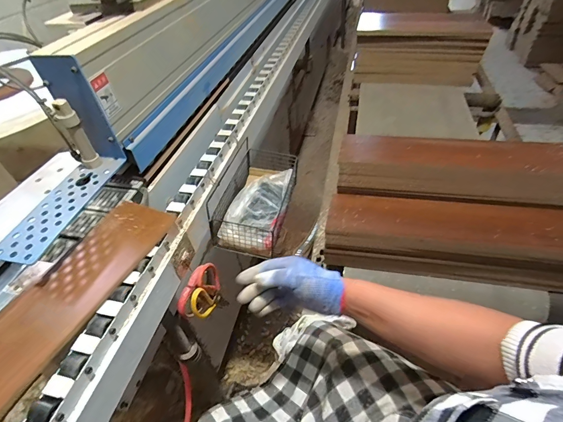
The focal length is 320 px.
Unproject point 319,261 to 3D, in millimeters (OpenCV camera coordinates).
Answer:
(94, 125, 806)

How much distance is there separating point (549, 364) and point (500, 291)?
405 millimetres

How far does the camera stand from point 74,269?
1.621 ft

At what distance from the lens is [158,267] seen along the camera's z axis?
507 millimetres

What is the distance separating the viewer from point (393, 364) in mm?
567

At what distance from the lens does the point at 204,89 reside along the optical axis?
805 mm

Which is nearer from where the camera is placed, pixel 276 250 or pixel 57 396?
pixel 57 396

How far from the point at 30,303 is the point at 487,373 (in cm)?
58.8

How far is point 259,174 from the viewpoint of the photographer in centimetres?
85.3

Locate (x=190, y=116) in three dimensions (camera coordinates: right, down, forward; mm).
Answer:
(-220, -227, 774)

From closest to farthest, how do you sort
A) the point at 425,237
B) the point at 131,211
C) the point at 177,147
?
the point at 131,211 → the point at 425,237 → the point at 177,147

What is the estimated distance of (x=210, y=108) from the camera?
869mm

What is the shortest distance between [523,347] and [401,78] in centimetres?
144.3

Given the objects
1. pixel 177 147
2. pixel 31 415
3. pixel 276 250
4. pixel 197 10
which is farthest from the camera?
pixel 276 250

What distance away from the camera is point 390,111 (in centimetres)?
128.9

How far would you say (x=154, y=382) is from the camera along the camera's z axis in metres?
1.191

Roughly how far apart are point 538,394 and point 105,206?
644mm

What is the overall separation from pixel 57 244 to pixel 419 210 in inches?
26.71

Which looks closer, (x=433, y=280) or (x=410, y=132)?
(x=433, y=280)

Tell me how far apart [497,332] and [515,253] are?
284 millimetres

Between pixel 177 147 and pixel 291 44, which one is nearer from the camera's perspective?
pixel 177 147

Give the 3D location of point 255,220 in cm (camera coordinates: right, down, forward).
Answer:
(-5.9, 2.0, 71.7)

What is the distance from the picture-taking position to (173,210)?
56.4 centimetres
